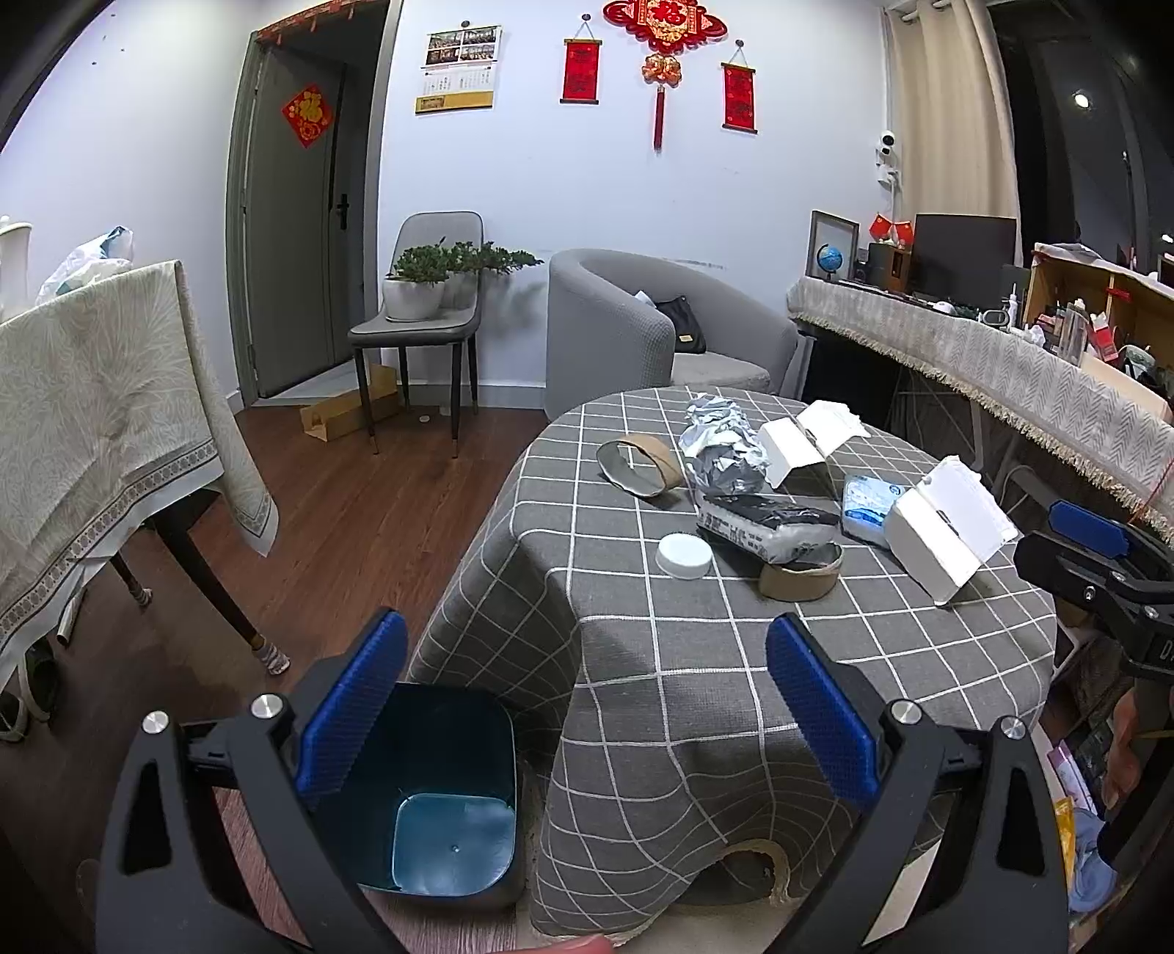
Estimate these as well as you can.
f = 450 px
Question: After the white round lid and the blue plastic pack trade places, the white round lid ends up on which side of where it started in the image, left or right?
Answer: Right

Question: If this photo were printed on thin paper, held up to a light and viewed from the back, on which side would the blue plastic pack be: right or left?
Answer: Left

